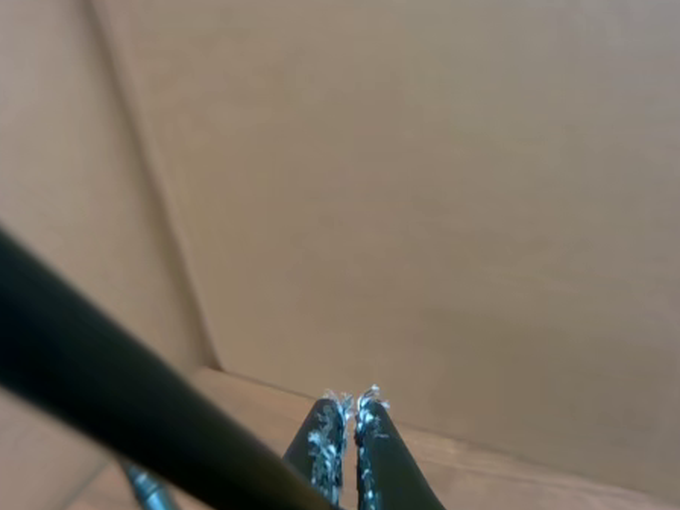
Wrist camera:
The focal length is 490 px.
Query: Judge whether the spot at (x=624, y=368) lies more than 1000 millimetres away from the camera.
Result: no
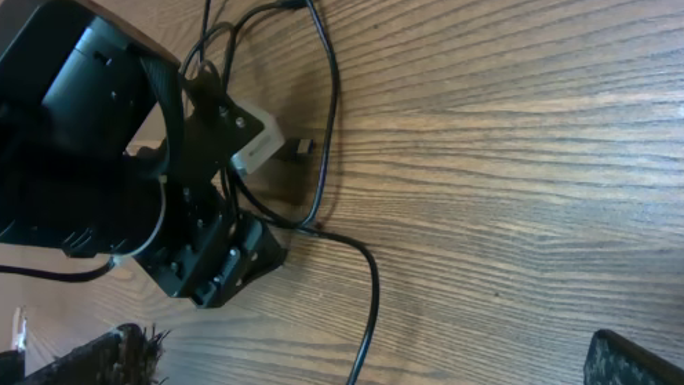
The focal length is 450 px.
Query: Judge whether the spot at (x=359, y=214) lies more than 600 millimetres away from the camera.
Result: no
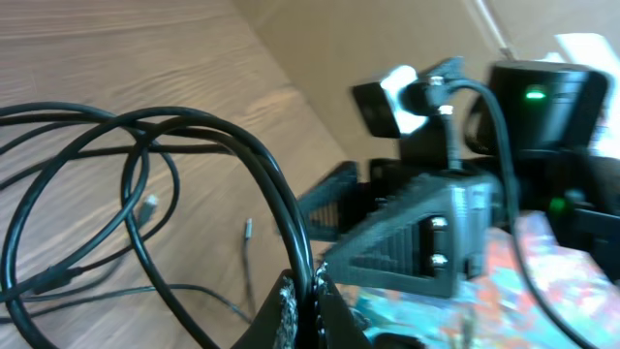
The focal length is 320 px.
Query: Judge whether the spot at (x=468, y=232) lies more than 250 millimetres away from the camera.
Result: no
